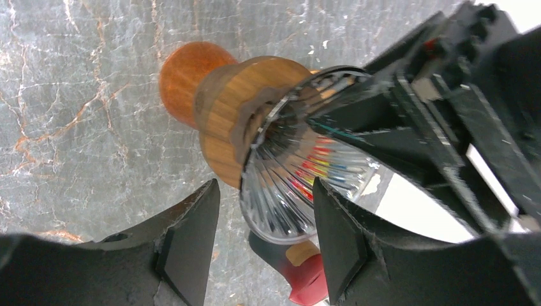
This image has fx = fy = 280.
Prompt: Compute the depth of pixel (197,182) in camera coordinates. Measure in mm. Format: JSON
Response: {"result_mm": 353}

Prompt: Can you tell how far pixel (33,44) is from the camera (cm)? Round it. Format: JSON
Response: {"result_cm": 21}

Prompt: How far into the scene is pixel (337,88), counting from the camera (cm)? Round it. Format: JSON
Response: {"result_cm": 15}

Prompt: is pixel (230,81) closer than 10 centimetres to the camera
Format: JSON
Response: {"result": false}

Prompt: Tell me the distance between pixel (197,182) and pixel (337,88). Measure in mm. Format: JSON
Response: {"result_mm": 249}

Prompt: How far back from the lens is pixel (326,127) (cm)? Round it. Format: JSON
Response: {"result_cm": 17}

